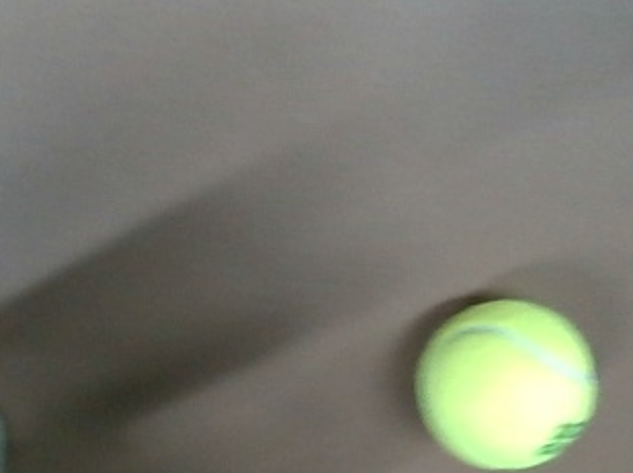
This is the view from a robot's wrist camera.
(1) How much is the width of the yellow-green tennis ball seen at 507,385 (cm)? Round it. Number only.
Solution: 7
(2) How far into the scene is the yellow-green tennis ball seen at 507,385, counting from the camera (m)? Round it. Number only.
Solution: 0.30
